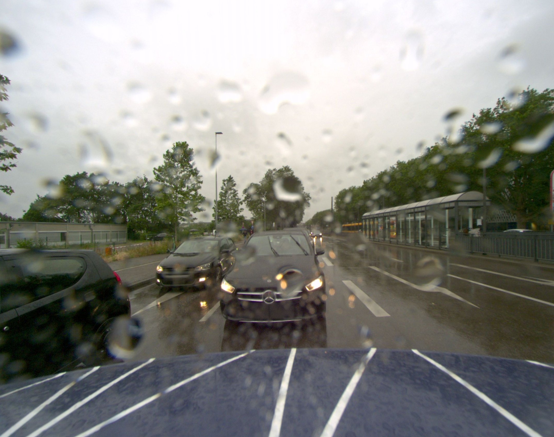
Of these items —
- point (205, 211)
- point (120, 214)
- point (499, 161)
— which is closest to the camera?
point (205, 211)

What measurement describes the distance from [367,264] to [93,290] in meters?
9.70

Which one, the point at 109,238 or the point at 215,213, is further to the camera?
the point at 109,238

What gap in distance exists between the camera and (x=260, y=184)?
6092 centimetres

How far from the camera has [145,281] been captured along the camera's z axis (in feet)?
19.3

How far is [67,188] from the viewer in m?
57.9

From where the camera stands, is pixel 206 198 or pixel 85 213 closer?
pixel 206 198

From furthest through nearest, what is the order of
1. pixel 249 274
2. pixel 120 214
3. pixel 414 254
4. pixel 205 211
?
1. pixel 120 214
2. pixel 205 211
3. pixel 414 254
4. pixel 249 274

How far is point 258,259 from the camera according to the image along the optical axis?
5.90m

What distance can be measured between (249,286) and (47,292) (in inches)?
90.7

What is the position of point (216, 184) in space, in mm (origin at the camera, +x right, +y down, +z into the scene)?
(-6433, -3562, 26371)

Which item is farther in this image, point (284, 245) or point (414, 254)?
point (414, 254)

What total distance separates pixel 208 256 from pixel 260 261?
2181 mm

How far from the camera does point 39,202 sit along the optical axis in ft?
197

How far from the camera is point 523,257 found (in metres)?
7.83

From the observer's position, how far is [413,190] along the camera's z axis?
49162mm

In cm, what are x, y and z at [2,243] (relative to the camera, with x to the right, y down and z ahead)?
(-3747, 359, 3540)

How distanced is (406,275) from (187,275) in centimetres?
677

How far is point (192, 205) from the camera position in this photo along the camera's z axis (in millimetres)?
18671

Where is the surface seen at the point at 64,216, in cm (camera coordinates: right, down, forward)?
(-5757, -23, 6917)

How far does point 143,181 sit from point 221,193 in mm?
38695

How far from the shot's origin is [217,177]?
87.5 feet

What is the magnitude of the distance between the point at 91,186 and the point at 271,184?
41500 mm
